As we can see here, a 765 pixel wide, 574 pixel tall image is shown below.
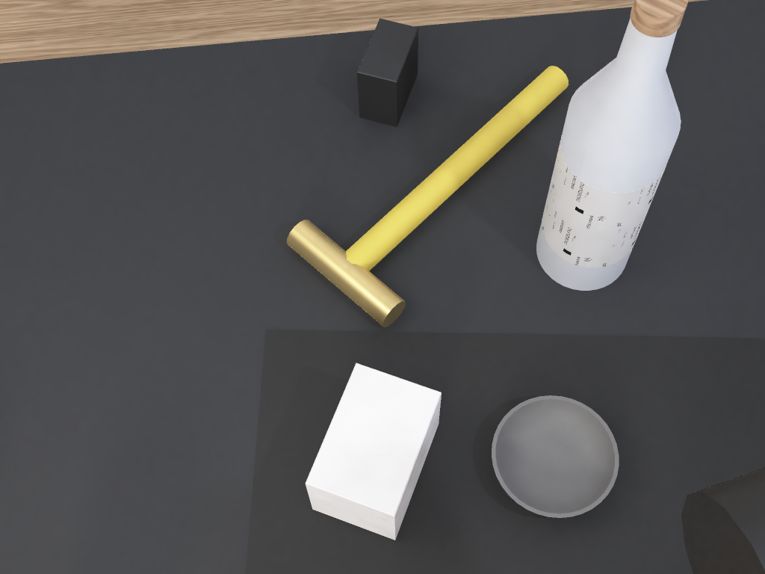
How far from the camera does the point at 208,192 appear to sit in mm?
905

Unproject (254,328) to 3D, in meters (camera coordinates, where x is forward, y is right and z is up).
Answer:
(0.845, -0.104, -0.034)

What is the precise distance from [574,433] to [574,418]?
0.012 meters

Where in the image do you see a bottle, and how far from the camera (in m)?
(612, 154), 0.688 m

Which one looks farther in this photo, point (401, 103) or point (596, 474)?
point (401, 103)

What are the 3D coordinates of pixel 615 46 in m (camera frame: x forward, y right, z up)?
(0.971, 0.217, 0.223)

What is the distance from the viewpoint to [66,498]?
2.570 ft

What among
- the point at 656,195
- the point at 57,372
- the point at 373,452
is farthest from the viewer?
the point at 656,195

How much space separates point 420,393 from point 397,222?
17.3 centimetres

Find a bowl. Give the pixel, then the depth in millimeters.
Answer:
[555, 457], 787 millimeters

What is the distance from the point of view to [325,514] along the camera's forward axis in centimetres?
77.4

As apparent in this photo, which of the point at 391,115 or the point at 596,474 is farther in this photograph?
the point at 391,115

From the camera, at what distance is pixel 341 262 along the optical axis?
84.0 centimetres

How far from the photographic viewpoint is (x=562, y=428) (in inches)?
31.33

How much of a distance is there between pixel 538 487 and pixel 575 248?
0.183 m

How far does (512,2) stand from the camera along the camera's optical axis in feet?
5.937

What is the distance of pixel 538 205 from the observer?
0.894 meters

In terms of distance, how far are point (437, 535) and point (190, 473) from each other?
192 mm

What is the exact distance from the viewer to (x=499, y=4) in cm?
180.9
